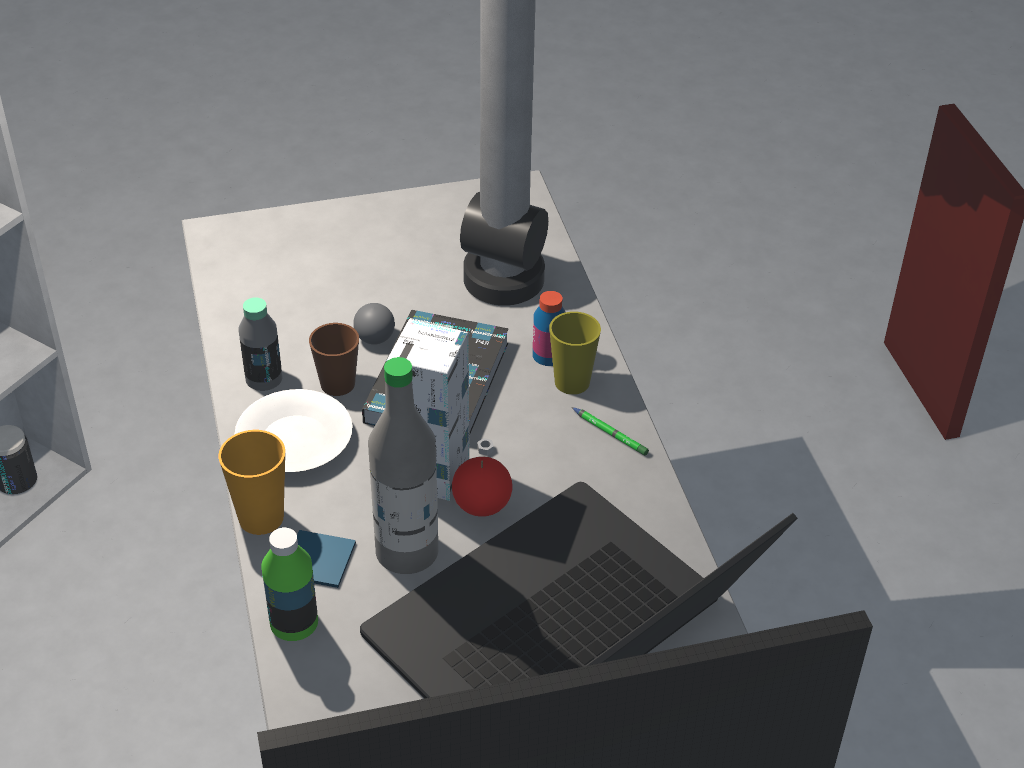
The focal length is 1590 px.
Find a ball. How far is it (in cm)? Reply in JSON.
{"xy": [374, 323], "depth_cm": 214.2}
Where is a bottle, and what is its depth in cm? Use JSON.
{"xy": [259, 346], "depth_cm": 205.8}
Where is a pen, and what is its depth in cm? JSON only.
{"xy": [611, 431], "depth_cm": 205.3}
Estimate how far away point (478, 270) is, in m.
2.246
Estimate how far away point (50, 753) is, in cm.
271.1
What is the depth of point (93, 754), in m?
2.710
